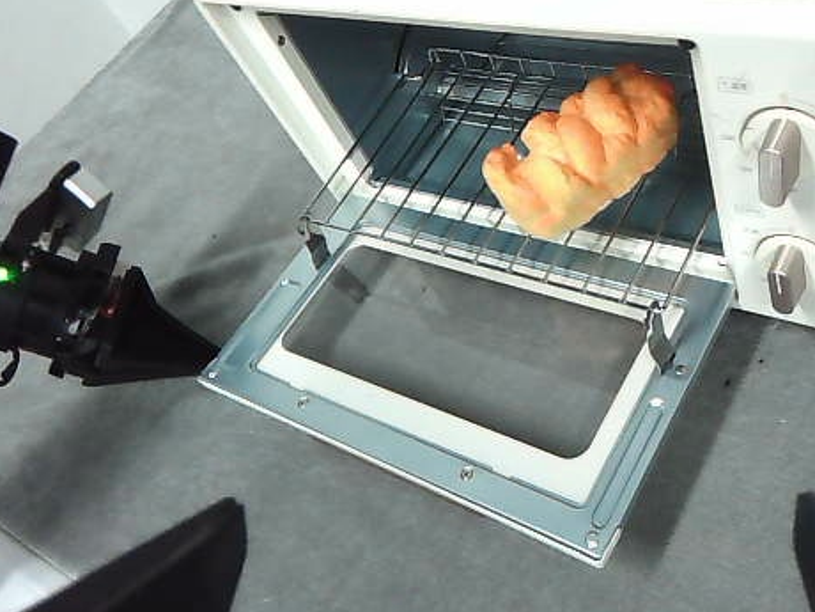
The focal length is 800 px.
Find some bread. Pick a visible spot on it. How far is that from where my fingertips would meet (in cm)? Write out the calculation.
Where the fingertips would meet: at (525, 521), depth ≈ 12.3 cm
Bread: at (578, 148), depth ≈ 39.6 cm
Forward = object depth − fingertip depth = 39.6 − 12.3 = 27.3 cm
Right of the fingertips ≈ 2.9 cm
Down from the fingertips ≈ -11.9 cm
Straight-line distance = √(forward² + right² + down²) = √(27.3² + 2.9² + (-11.9)²) = 29.9 cm
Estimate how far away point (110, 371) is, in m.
0.482
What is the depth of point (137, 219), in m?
0.695
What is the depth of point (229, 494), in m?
0.497
